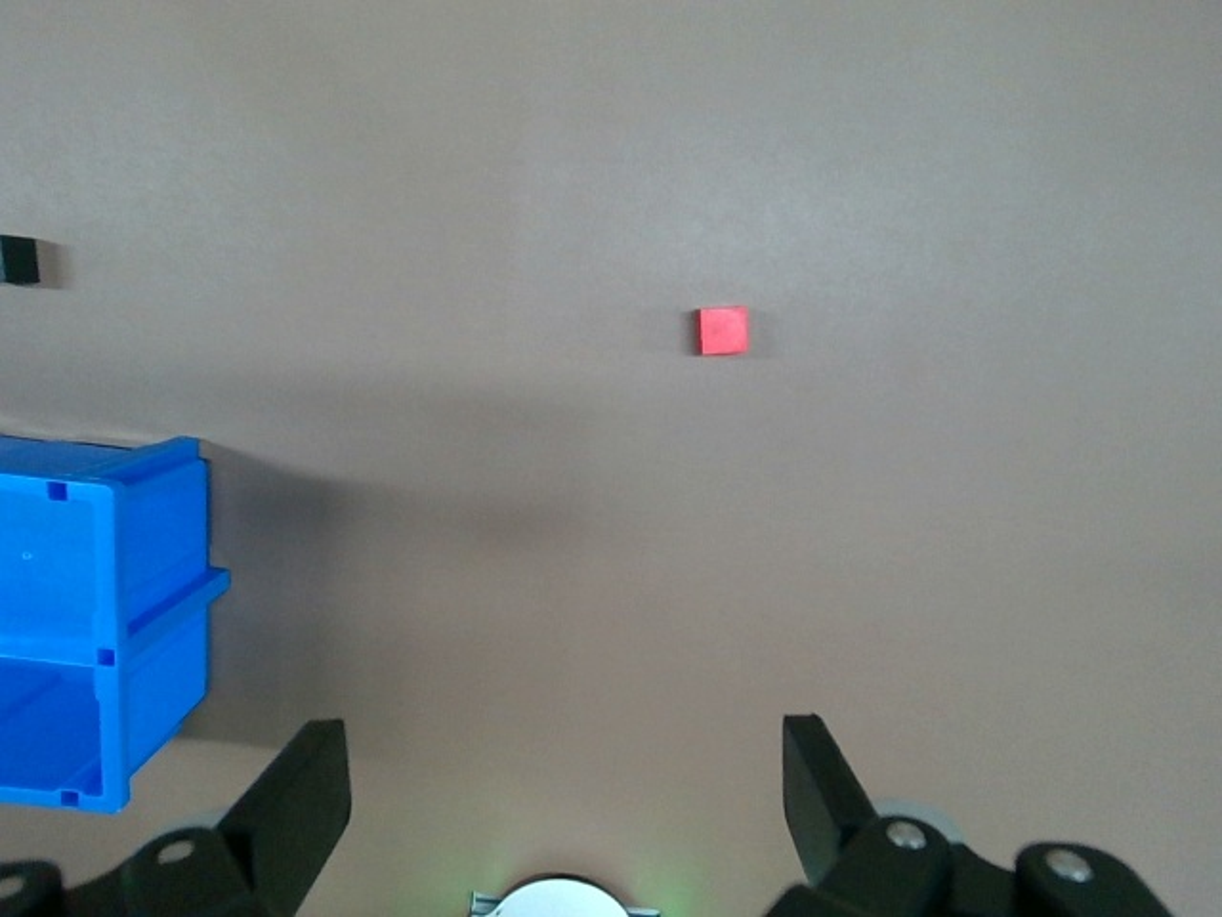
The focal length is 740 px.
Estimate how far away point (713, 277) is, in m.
0.58
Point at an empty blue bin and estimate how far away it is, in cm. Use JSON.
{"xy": [115, 631], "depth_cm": 50.7}
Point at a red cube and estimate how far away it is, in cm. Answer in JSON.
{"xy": [722, 333], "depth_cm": 56.8}
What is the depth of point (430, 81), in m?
0.56
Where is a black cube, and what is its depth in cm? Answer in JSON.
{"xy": [16, 258], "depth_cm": 57.6}
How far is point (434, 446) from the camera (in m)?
0.62
